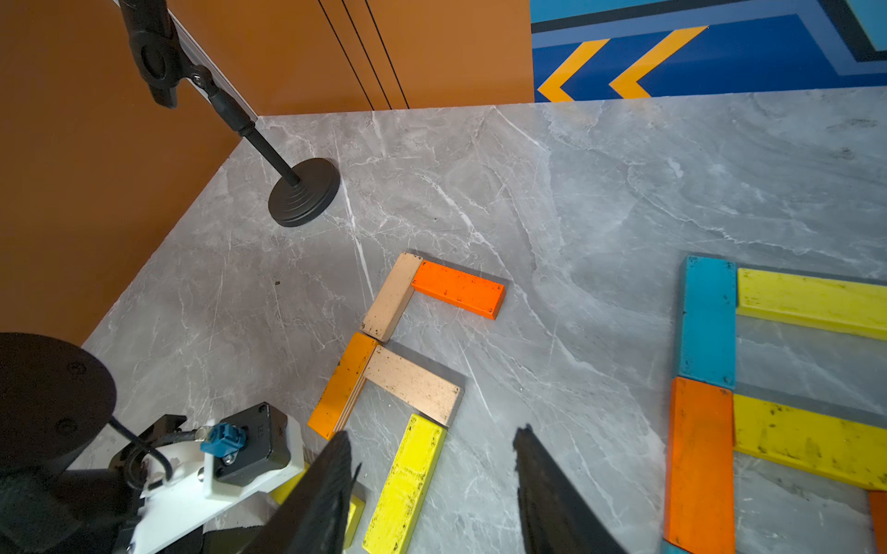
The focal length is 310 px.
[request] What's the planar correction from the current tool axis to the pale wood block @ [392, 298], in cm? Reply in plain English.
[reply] The in-plane displacement from the gripper axis to the pale wood block @ [392, 298] amounts to 4.3 centimeters left and 7.5 centimeters down.
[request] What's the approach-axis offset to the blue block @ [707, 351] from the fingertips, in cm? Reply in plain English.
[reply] Counting only the direction the gripper points, the blue block @ [707, 351] is ahead of the jaw tips by 10.3 centimeters.
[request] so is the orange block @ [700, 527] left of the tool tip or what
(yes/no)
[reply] no
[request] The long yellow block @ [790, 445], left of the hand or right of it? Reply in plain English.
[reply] To line up with the long yellow block @ [790, 445], the gripper must shift right.
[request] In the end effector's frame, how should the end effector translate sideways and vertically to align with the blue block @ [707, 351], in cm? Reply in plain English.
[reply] The sideways and vertical offset from the gripper's axis to the blue block @ [707, 351] is 18.3 centimeters right and 5.1 centimeters down.
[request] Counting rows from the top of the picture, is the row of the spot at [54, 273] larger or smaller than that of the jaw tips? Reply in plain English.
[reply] The row number is smaller for the spot at [54, 273].
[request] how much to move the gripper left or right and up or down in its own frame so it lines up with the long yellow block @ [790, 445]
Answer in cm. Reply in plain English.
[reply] Aligning the claw with the long yellow block @ [790, 445] in the end effector's frame takes 20.1 centimeters right and 7.4 centimeters down.
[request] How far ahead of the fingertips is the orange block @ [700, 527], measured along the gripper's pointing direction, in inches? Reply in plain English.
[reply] The approach-axis offset between the TCP and the orange block @ [700, 527] is 1.3 inches.
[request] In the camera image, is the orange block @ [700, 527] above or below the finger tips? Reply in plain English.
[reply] In the camera image, the orange block @ [700, 527] is below the finger tips.
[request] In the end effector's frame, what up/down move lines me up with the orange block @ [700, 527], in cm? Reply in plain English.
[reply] The TCP, moving up or down in the end effector's frame to center on the orange block @ [700, 527], needs to go 10.9 centimeters down.
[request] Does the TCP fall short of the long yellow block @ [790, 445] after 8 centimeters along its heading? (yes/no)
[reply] no
